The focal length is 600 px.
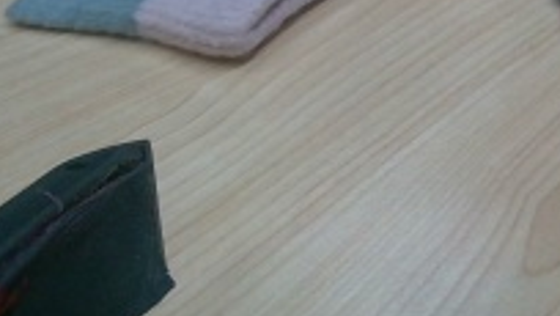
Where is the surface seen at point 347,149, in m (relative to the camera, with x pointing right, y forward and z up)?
(0.022, 0.186, 0.003)

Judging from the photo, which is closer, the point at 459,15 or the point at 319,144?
the point at 319,144

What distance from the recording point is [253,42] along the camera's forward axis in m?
0.23

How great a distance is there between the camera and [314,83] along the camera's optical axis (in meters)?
0.21

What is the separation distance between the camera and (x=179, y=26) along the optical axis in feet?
0.78

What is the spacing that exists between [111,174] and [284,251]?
0.270ft

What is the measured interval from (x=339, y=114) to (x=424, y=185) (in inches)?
1.71

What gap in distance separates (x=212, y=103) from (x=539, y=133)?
111mm

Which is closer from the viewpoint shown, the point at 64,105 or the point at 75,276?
the point at 75,276

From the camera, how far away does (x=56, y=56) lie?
0.827 feet

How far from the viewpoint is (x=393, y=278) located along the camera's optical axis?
148mm

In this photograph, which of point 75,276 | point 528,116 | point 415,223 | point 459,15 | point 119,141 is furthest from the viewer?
point 459,15

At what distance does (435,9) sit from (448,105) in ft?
0.21

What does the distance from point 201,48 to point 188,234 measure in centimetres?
8.9

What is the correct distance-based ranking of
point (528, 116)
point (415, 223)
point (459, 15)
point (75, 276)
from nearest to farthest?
point (75, 276), point (415, 223), point (528, 116), point (459, 15)

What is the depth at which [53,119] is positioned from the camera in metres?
0.22

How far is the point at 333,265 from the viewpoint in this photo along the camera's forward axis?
155 millimetres

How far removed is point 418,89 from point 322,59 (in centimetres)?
4.1

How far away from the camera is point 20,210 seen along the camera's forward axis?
0.247 ft

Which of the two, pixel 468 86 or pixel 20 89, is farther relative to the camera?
pixel 20 89

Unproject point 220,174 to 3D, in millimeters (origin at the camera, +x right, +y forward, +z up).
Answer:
(-17, 187, -5)

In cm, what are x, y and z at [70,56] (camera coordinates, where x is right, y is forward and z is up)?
(-8.0, 25.1, 4.0)

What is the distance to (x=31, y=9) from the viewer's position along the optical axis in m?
0.27
